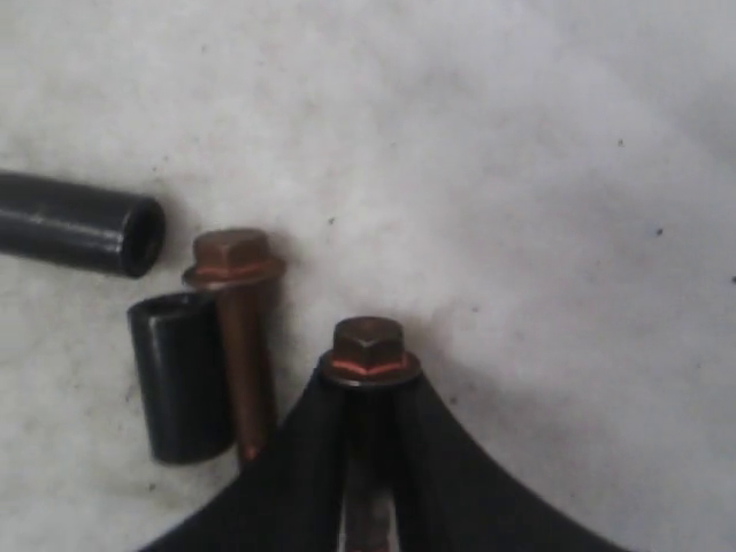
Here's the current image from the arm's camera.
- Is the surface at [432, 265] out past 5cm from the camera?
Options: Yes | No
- Yes
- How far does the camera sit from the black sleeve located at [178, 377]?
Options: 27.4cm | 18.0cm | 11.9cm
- 11.9cm
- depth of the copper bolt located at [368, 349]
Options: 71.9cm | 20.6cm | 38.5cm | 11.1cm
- 11.1cm
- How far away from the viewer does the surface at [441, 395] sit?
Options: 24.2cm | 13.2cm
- 13.2cm
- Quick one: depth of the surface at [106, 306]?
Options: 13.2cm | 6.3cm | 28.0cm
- 13.2cm
